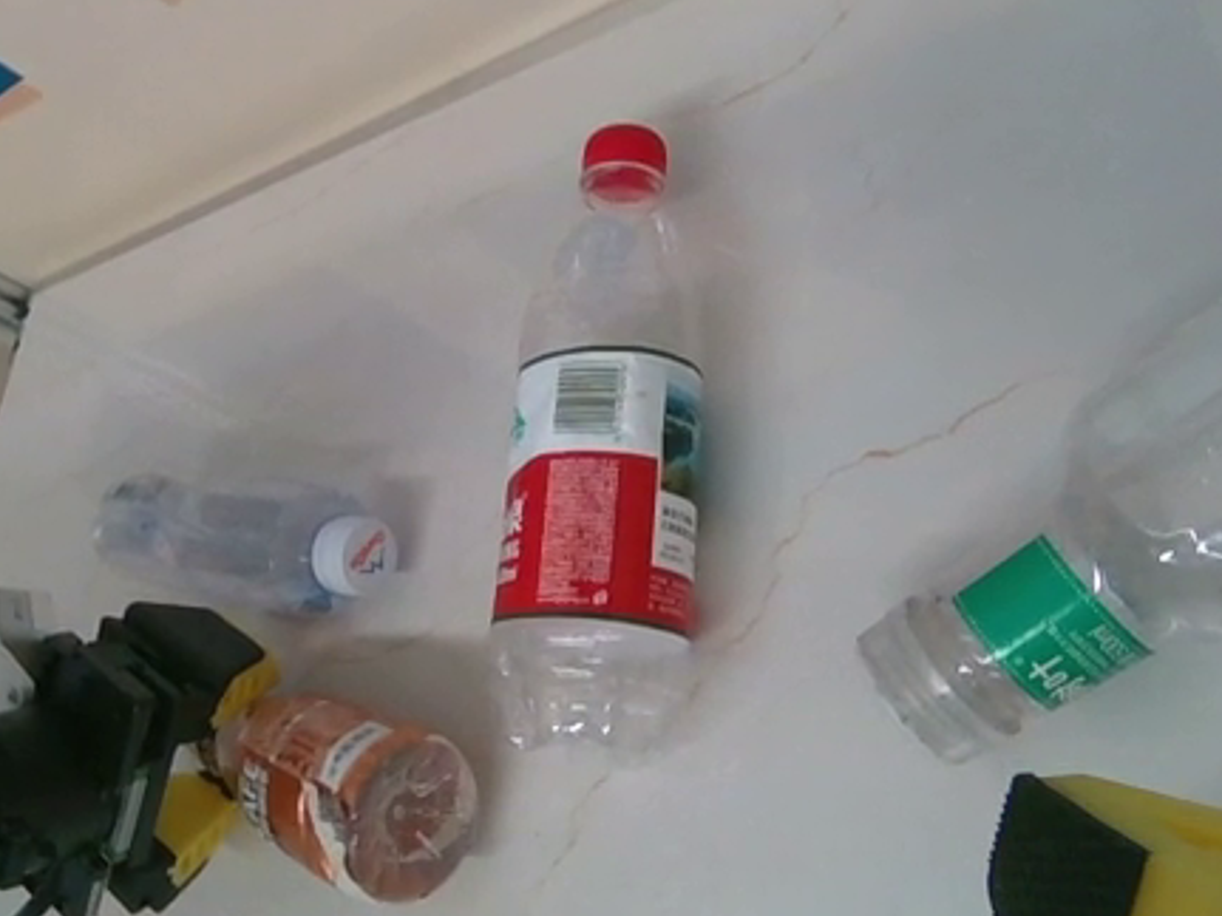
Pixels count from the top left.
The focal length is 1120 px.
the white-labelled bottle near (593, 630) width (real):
6cm
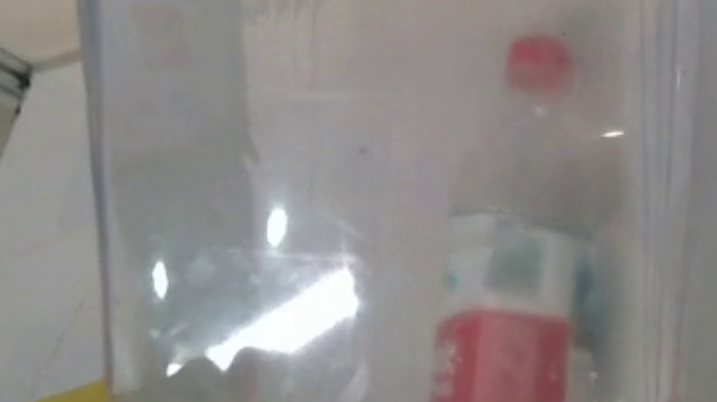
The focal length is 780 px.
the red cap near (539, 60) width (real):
4cm
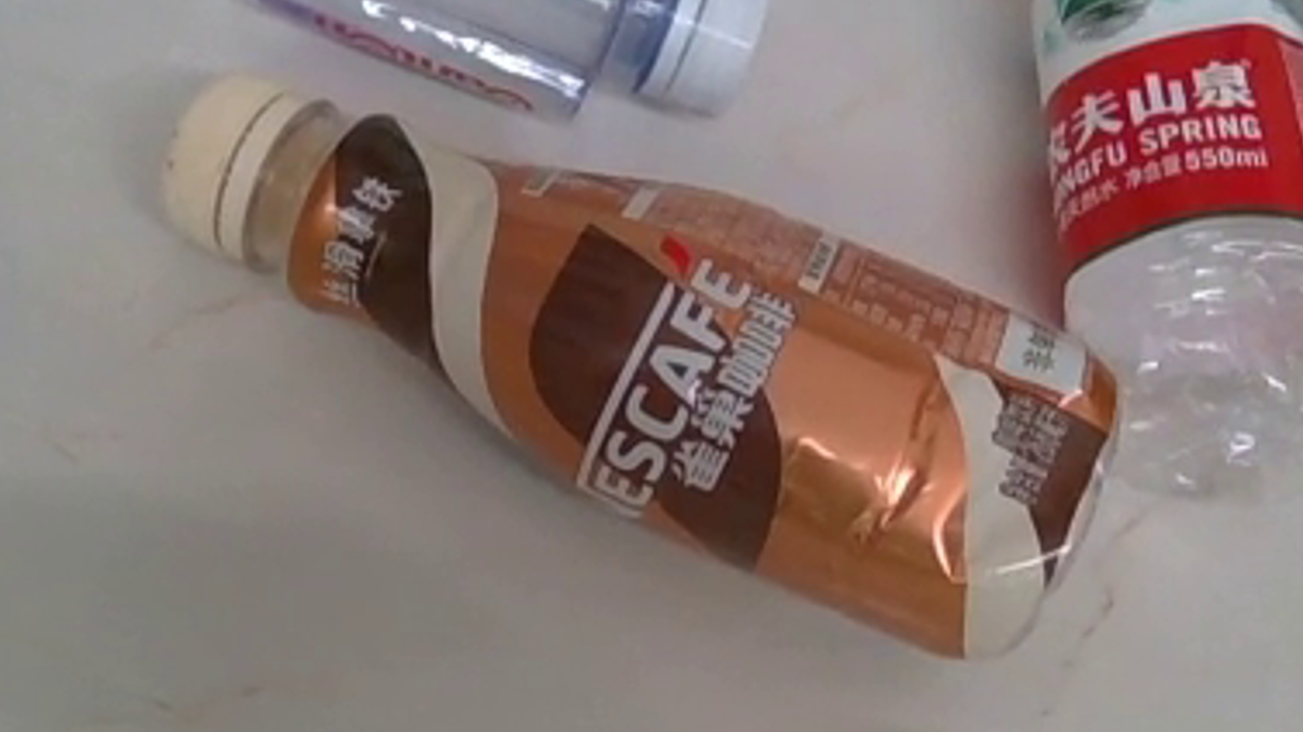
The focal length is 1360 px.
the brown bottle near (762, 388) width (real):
5cm
